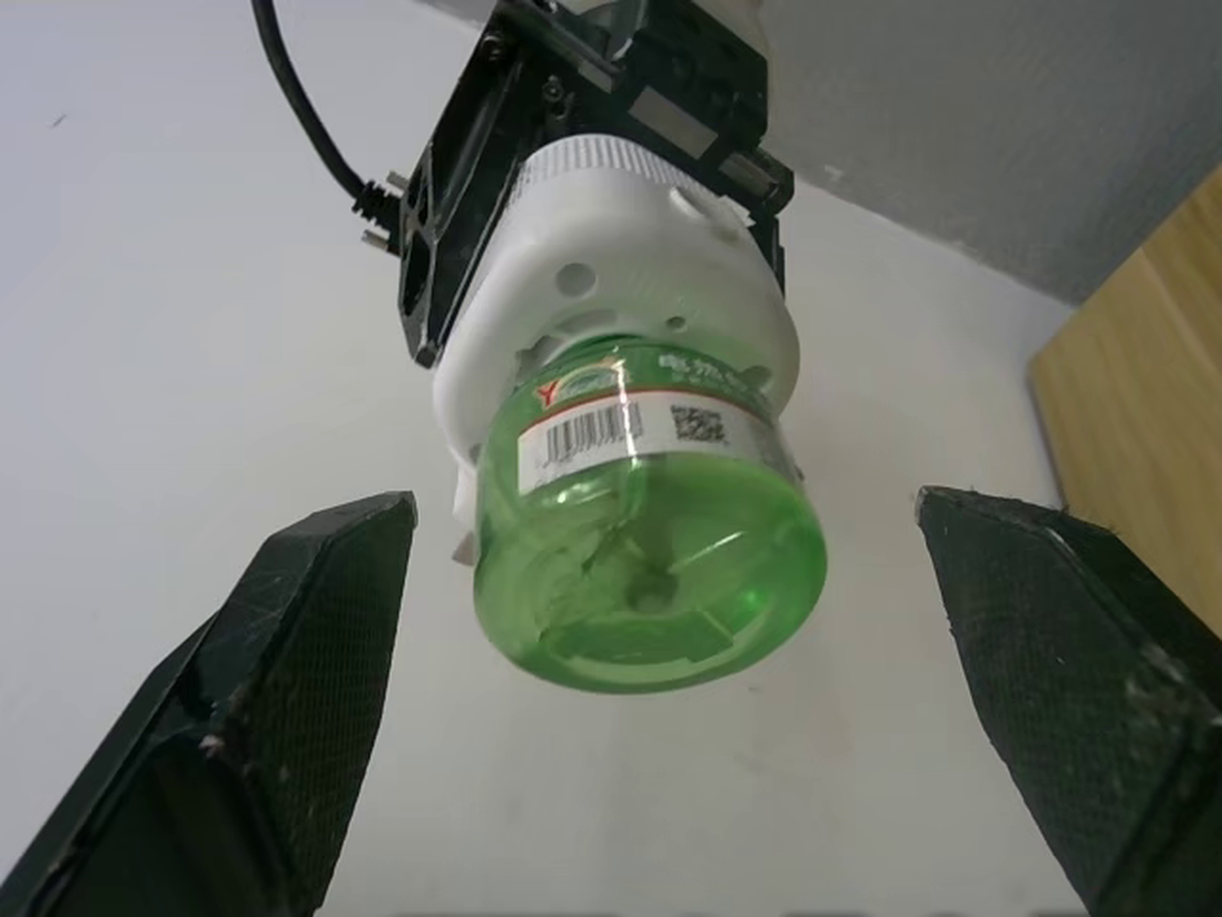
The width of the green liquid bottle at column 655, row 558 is 4.6 cm.
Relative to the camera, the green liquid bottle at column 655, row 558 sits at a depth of 10.1 cm.
